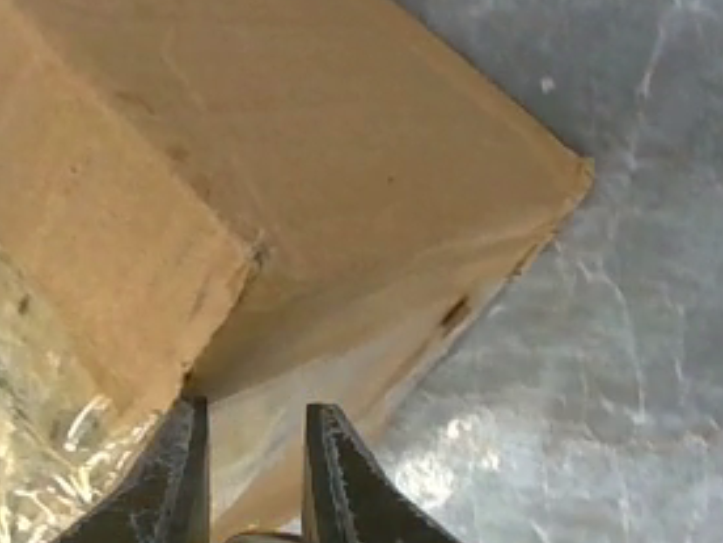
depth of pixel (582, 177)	25 centimetres
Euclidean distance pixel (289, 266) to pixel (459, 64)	13 centimetres
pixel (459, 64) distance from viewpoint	26 centimetres
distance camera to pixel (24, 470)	16 centimetres
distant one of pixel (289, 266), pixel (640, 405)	Pixel (640, 405)
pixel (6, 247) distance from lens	15 centimetres
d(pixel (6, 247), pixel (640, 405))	16 centimetres
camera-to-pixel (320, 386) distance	19 centimetres
